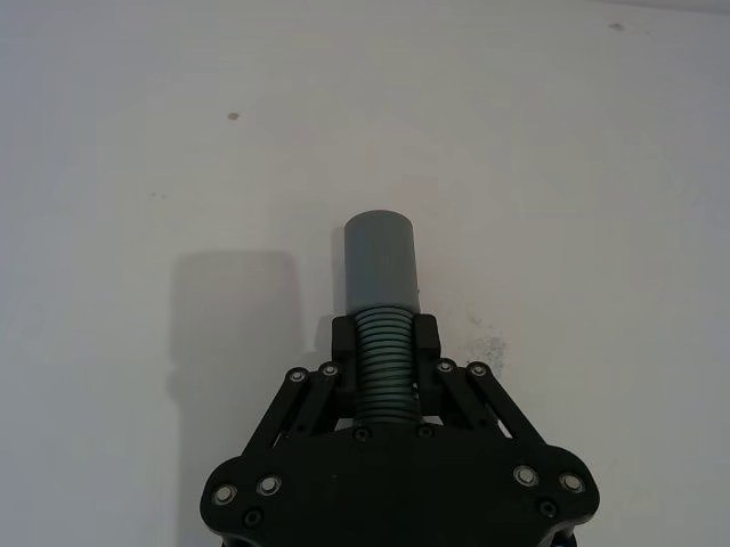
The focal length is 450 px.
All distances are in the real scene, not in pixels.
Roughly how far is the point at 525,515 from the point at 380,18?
0.279 m

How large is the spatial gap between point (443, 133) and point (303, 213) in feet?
0.285

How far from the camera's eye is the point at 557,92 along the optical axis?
10.03 inches

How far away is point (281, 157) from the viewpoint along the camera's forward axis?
21.3cm

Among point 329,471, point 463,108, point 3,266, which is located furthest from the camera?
point 463,108

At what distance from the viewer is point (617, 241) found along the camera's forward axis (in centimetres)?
21.1

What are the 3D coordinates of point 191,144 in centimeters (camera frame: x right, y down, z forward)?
(-8.4, -6.2, 21.2)

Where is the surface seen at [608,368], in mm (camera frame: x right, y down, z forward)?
(99, 39, 183)

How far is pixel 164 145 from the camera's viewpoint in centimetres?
21.0

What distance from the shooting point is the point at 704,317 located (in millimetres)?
198

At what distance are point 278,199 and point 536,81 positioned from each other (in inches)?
6.63

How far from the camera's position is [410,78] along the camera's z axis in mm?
250

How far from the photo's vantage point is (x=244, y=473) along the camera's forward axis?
109 mm

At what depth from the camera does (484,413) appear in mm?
133

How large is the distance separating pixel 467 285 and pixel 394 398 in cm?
6.8

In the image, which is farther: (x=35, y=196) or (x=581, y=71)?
(x=581, y=71)

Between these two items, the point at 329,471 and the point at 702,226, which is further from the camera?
the point at 702,226

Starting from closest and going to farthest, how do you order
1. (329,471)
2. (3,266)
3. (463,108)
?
(329,471) → (3,266) → (463,108)

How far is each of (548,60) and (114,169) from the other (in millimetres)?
248

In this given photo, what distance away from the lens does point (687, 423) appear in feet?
0.573

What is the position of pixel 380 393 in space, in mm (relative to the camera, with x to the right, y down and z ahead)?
(4, 41, 151)

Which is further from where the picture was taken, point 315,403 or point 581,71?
point 581,71

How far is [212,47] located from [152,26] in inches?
1.56
